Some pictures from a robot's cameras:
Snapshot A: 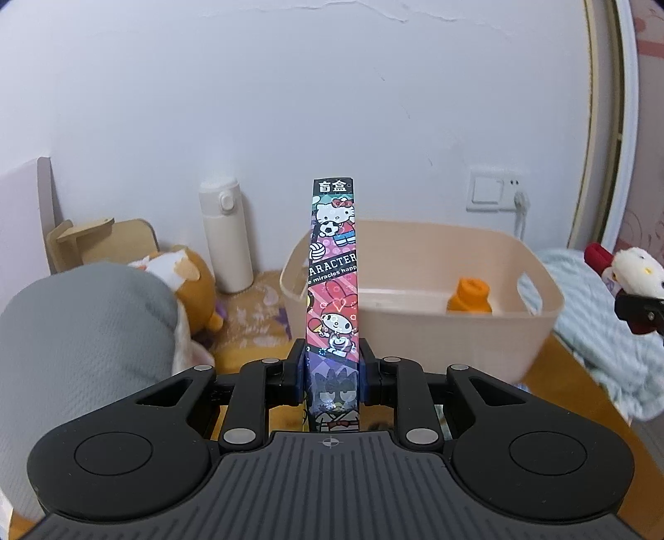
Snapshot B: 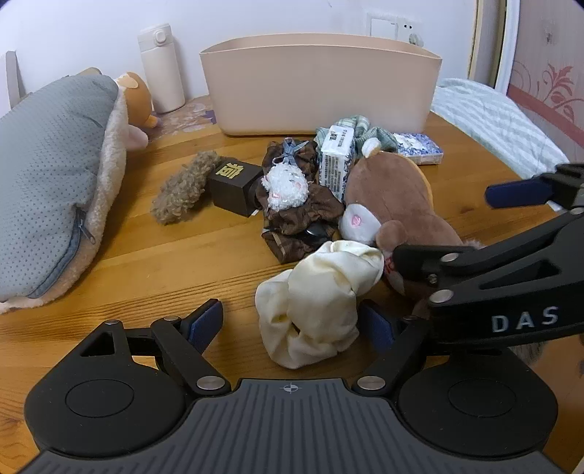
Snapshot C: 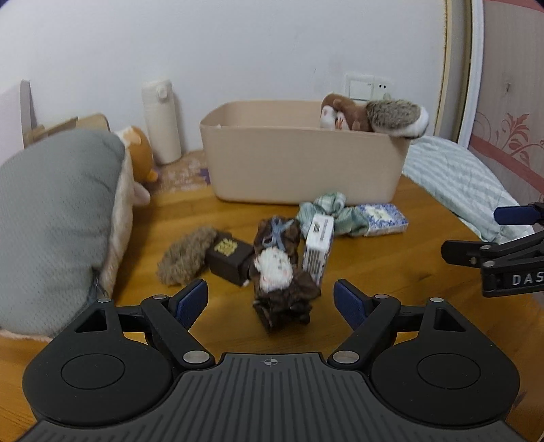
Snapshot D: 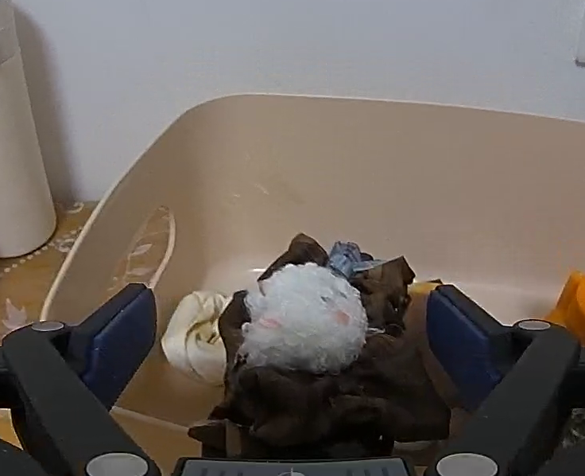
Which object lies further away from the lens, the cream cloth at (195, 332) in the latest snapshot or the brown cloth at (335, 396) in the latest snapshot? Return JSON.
{"value": "cream cloth"}
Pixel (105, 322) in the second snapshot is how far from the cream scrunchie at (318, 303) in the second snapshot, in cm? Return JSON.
{"value_cm": 9.2}
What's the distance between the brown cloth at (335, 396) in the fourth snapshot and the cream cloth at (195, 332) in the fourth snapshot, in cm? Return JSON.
{"value_cm": 17.1}
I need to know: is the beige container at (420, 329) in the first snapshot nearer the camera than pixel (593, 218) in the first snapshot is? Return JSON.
{"value": true}
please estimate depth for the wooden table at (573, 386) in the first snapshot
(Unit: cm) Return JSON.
{"value_cm": 29.0}
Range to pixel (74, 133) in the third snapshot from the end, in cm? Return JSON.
{"value_cm": 17.4}
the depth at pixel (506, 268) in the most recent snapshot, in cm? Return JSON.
{"value_cm": 35.2}
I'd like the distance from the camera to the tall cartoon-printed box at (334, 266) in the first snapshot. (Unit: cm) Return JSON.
{"value_cm": 13.6}
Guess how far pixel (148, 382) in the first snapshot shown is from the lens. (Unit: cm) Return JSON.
{"value_cm": 20.6}
